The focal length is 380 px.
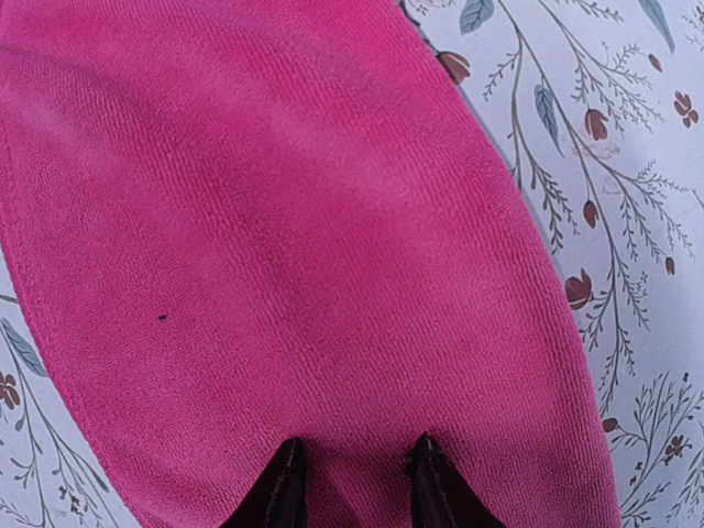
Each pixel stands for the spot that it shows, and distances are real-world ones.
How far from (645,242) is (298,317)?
0.12 m

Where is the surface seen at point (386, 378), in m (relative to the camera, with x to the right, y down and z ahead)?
(0.009, 0.031, 0.095)

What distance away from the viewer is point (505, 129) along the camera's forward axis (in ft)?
0.33

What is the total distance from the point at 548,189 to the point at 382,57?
6.2 centimetres

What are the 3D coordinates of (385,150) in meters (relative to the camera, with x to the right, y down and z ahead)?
(0.008, -0.029, 0.094)

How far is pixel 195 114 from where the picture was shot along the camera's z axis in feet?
0.30

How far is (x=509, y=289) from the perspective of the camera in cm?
9.5

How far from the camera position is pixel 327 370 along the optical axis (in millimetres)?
94

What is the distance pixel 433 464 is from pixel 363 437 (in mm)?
25

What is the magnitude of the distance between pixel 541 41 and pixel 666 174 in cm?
6.7

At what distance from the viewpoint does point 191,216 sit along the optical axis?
0.09 m

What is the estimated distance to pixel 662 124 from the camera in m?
0.10

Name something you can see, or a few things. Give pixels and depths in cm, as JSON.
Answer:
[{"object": "pink towel", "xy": [275, 220], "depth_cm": 9.3}]

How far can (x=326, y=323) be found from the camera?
0.09 metres

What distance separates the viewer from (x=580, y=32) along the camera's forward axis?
101mm
